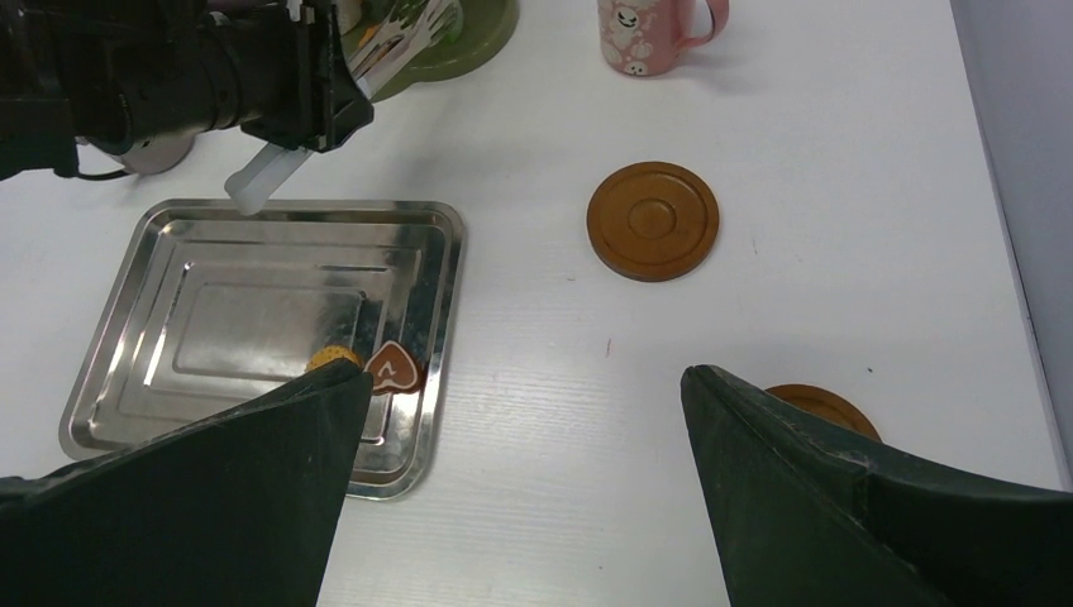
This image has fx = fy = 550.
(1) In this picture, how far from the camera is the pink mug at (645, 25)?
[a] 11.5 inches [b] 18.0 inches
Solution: b
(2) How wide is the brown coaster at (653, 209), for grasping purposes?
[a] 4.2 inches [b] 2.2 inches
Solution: a
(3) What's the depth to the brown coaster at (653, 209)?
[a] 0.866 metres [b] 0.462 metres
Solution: b
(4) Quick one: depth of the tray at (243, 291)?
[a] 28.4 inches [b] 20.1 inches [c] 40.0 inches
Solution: b
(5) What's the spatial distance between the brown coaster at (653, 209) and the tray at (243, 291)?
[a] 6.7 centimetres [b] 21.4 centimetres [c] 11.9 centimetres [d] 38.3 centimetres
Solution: d
